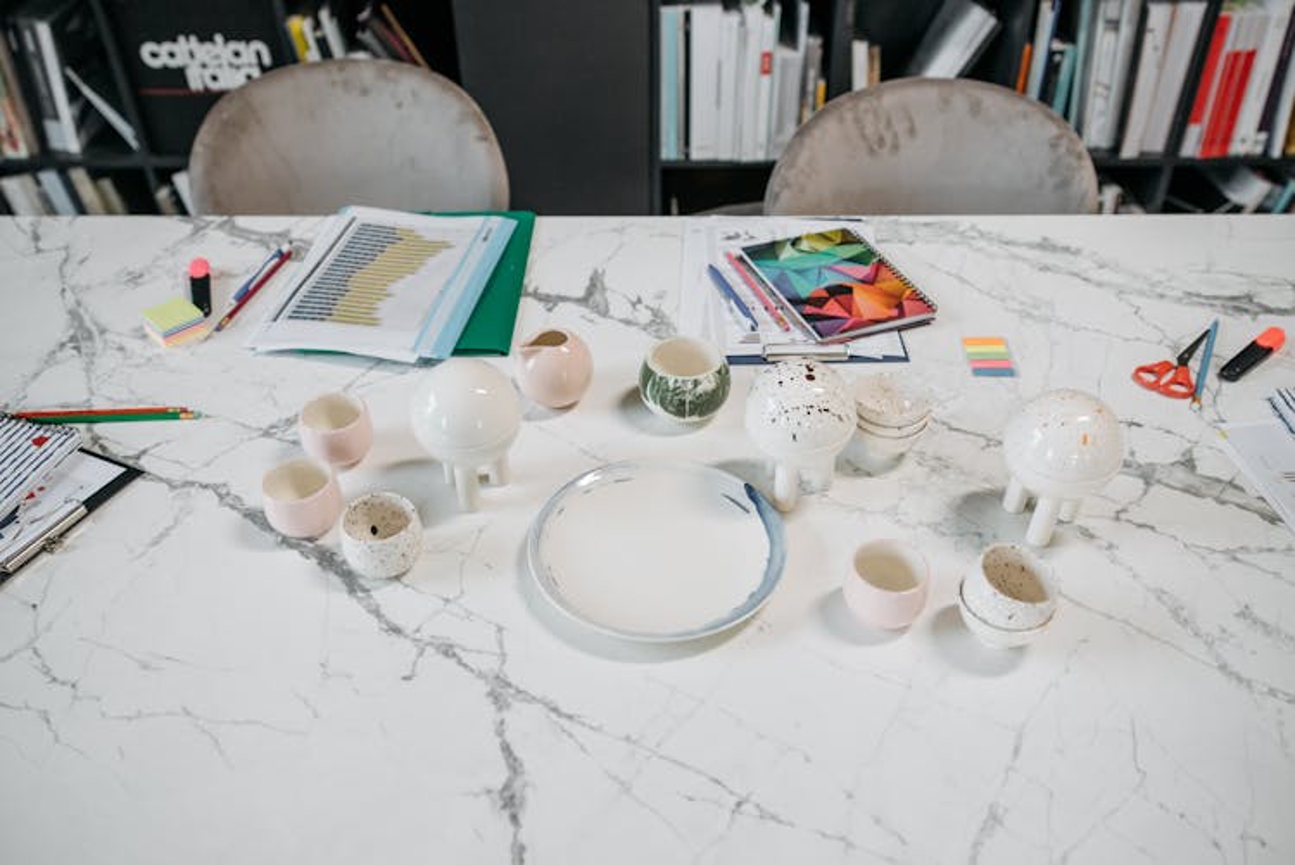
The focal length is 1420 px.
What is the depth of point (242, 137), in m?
2.004
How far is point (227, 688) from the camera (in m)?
1.259
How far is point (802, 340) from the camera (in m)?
1.617
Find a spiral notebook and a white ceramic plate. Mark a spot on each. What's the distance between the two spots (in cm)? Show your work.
Spiral notebook: at (838, 285), depth ≈ 168.1 cm
White ceramic plate: at (658, 549), depth ≈ 136.9 cm
Offset across the image ≈ 35.9 cm
Depth offset = 168.1 - 136.9 = 31.2 cm
Straight-line distance = √(offset across the image² + depth offset²) = √(35.9² + 31.2²) = 47.6 cm
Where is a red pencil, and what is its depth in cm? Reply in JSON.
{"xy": [99, 411], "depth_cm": 153.7}
